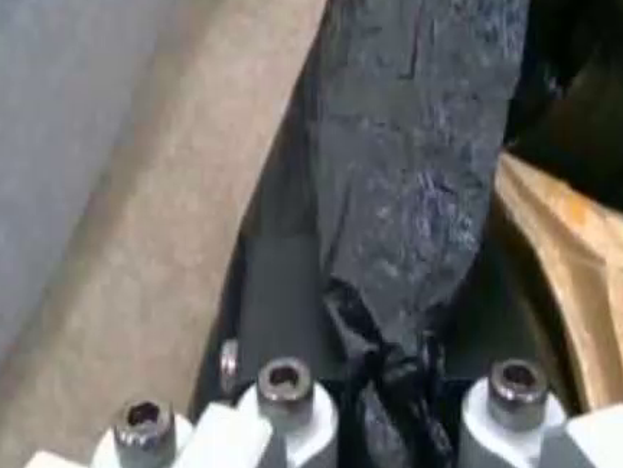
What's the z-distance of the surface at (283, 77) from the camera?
0.646 m
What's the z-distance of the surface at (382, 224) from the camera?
0.104 m
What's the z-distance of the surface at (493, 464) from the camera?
0.091 m
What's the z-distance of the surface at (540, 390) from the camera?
0.093 m
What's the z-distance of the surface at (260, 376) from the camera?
0.095 m
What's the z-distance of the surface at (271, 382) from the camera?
0.095 m
